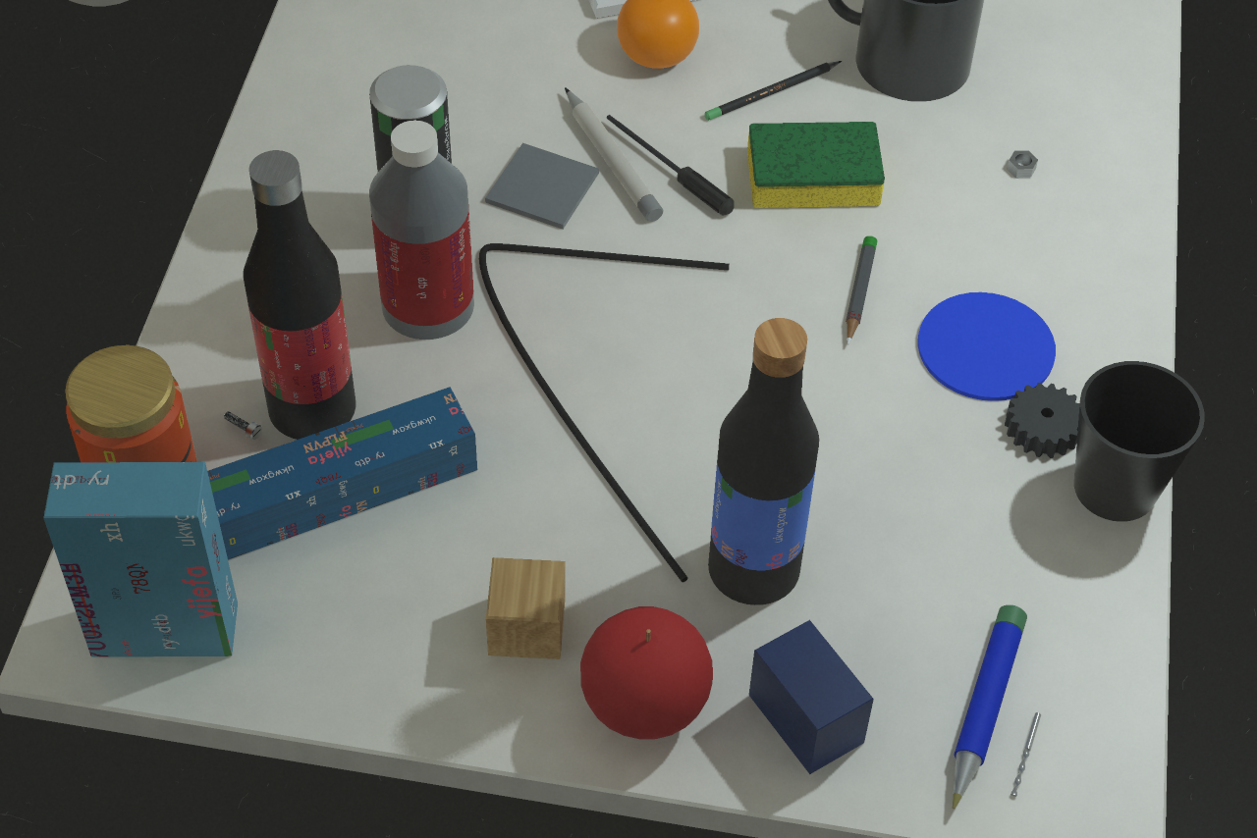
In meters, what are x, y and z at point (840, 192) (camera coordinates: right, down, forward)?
(0.156, -0.167, 1.572)

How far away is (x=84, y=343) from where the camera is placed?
8.000 ft

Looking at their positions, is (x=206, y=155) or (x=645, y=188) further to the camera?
(x=206, y=155)

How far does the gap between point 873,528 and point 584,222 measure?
334mm

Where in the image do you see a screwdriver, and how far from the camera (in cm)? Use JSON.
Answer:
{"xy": [687, 178], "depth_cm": 158.2}

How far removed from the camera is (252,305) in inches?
53.14

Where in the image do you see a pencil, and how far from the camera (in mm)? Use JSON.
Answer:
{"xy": [860, 286], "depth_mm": 1525}

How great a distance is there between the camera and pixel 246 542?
4.515 ft

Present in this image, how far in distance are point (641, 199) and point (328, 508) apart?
35.1 cm

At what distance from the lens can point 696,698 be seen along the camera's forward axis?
4.164 ft

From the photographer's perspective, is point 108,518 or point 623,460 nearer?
point 108,518

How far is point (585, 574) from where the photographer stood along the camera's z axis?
1.38 m

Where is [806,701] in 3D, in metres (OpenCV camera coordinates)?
(0.106, 0.167, 1.264)

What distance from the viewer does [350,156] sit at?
5.277 ft

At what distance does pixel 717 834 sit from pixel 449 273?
0.83 meters

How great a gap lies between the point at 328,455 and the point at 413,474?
0.06m

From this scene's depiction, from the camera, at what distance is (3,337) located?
244.2cm

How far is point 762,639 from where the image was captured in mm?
1353

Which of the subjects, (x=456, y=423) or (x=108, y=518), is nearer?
(x=108, y=518)
